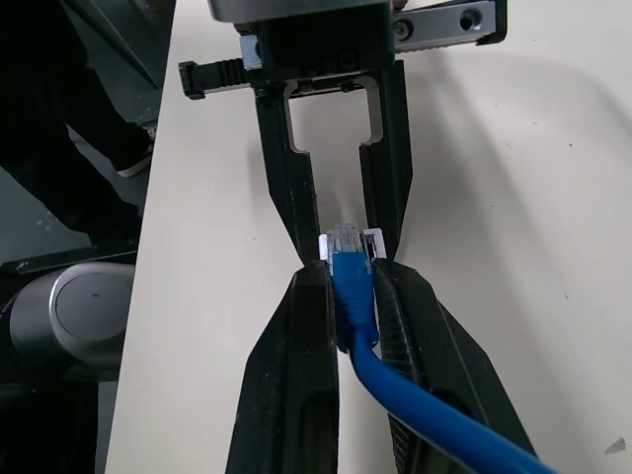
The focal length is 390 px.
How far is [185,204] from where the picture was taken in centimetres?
19.4

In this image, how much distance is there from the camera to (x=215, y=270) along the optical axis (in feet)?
0.566

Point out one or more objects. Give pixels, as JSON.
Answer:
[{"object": "blue cable", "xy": [357, 311]}]

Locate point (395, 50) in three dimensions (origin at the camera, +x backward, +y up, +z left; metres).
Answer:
(-0.121, 0.060, -0.026)

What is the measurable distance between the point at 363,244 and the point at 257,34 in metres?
0.063

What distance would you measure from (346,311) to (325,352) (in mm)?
20

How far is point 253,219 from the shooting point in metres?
0.180

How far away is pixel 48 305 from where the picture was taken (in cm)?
29.8

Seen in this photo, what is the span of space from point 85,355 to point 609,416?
1.054 ft

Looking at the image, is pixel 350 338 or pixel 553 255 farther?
pixel 553 255

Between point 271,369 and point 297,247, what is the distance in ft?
0.240

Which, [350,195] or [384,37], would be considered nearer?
[384,37]

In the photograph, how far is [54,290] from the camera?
30.3cm

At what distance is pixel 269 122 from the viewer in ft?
0.412

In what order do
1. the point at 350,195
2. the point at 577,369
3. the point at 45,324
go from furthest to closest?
the point at 45,324 → the point at 350,195 → the point at 577,369

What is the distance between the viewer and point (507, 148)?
0.558 feet

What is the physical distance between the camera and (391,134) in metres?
0.127

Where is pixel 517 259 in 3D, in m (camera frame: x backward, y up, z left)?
(-0.147, -0.006, -0.078)
